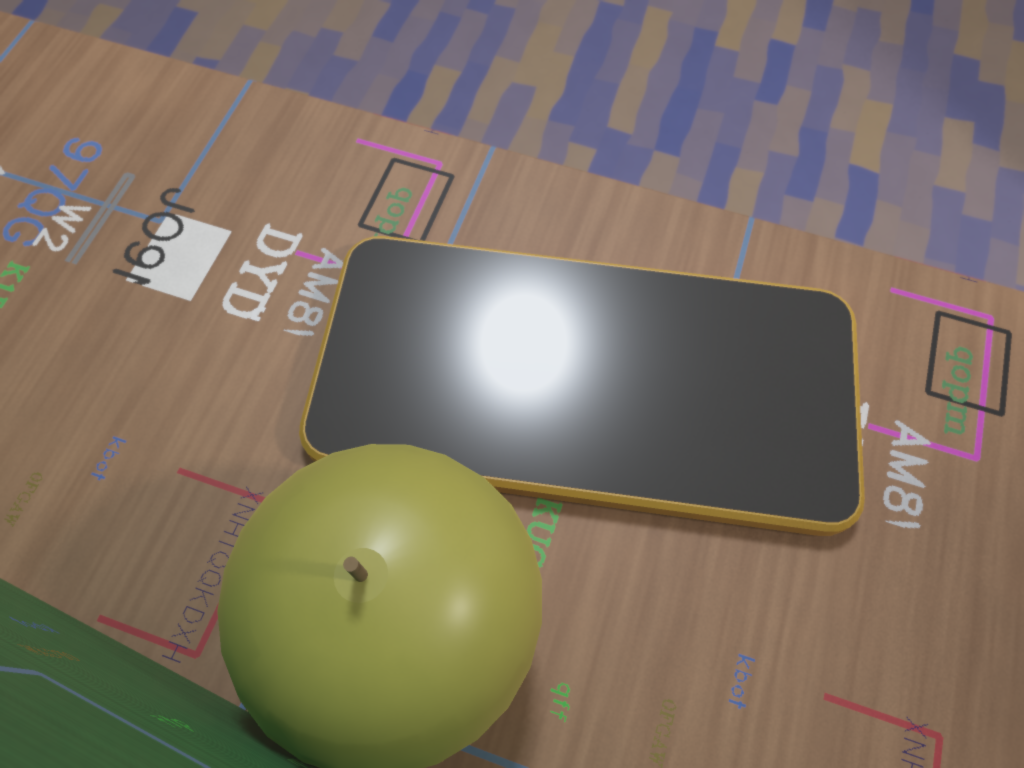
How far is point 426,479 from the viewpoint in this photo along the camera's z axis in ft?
0.506

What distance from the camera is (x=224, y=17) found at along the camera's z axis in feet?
4.963

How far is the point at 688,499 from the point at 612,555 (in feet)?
0.081

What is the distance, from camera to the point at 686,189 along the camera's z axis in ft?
4.427

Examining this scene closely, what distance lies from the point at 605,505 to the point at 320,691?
0.309ft

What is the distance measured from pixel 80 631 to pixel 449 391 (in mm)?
105

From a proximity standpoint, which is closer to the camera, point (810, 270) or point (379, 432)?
point (379, 432)

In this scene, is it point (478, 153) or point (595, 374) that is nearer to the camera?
point (595, 374)

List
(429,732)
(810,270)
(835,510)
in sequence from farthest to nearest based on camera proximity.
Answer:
(810,270) > (835,510) > (429,732)

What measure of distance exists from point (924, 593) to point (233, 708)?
17.5cm

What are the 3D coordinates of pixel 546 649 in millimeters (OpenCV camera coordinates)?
(9, 67, 195)

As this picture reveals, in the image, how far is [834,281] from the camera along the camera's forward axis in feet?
0.786

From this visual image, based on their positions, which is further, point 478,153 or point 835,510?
point 478,153

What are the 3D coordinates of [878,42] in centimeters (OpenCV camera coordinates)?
(70.8, -65.9, 149.5)

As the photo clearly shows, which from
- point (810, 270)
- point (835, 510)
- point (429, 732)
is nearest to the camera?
point (429, 732)

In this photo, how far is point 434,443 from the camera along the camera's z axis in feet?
0.684

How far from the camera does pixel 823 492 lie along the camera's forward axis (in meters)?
0.203

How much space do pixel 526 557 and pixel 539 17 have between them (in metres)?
1.554

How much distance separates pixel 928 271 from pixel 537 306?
0.124 m

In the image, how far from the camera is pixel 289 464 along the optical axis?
214 millimetres

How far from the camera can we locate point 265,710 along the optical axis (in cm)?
14.3

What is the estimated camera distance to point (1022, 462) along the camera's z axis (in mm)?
216

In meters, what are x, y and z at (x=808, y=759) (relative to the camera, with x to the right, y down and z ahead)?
(0.071, 0.090, 0.185)
